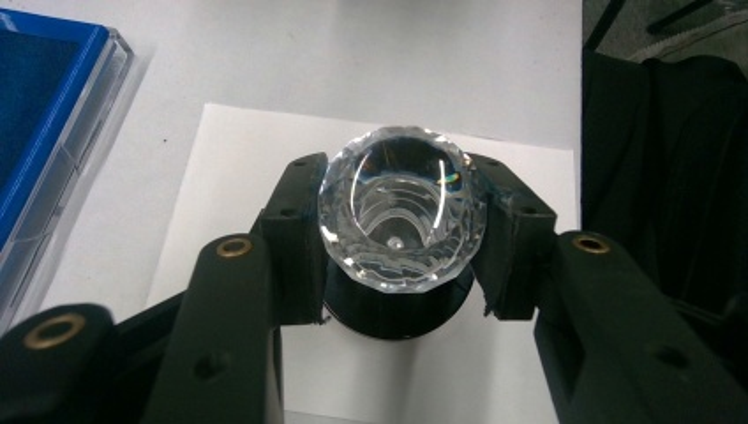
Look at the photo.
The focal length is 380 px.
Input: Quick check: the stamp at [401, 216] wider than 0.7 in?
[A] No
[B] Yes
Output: [B]
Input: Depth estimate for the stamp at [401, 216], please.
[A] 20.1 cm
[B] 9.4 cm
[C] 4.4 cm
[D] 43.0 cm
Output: [B]
